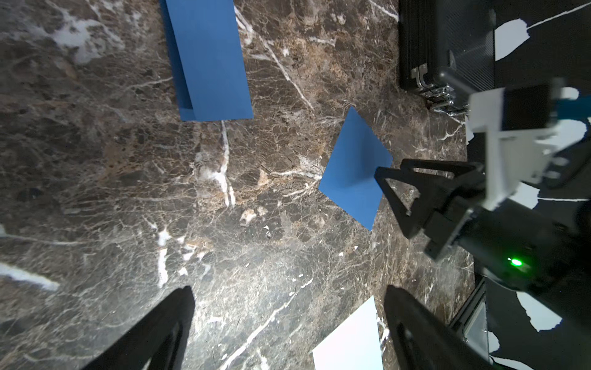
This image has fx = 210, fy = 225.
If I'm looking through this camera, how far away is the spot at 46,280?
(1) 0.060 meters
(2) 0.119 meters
2
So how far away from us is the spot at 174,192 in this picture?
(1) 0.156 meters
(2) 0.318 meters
1
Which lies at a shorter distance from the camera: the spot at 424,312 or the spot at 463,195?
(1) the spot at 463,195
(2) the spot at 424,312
2
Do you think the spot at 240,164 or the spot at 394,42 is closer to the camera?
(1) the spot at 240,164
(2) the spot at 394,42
1
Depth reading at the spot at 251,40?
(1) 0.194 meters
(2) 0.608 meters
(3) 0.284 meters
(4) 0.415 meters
1
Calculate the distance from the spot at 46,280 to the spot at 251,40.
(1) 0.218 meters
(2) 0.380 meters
1
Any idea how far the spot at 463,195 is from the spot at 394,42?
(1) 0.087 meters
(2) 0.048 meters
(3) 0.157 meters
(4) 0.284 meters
4
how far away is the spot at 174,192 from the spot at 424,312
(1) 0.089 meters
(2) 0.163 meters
2
